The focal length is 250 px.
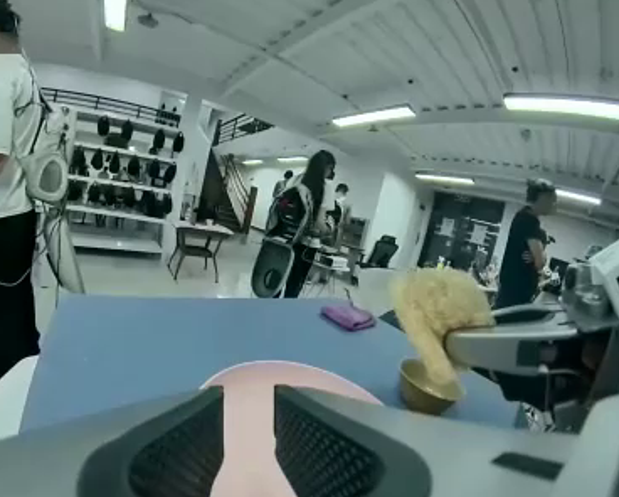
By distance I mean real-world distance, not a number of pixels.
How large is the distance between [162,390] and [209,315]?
238mm

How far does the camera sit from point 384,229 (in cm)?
512.7

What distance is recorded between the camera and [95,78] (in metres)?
2.94

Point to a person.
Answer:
(4, 192)

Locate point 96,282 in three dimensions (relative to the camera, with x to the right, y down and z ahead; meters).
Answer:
(-2.032, 0.319, 1.885)

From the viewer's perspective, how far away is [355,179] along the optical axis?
510.8 centimetres

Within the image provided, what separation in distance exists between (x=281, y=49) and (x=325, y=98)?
47.77 inches

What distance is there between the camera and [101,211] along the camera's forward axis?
2.40 metres

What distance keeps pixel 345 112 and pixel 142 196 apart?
3.19 meters

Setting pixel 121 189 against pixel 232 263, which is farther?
pixel 232 263

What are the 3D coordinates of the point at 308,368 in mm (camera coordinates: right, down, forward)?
(4, 170, 344)

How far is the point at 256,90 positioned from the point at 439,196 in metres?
4.46

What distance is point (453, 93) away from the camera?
2.65m

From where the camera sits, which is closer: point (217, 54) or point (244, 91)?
point (217, 54)

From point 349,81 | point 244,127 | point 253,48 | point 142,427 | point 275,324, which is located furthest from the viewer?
point 244,127

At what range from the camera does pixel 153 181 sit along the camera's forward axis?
9.196 ft

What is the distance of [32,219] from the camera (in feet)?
1.80

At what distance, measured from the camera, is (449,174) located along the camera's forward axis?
4705mm
